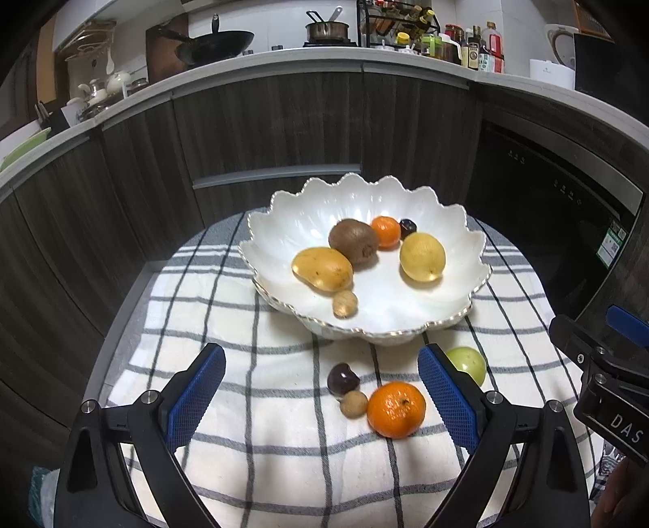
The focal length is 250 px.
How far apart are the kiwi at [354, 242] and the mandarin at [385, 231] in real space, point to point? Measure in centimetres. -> About 5.8cm.
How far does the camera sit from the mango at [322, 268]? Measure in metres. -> Estimated at 0.263m.
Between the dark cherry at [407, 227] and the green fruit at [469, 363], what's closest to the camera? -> It looks like the green fruit is nearer.
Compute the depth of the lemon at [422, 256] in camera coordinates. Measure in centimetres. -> Maybe 25.4cm.
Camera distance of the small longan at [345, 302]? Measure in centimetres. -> 24.4cm or so.
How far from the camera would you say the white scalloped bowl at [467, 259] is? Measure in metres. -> It's roughly 0.258m from the lens.
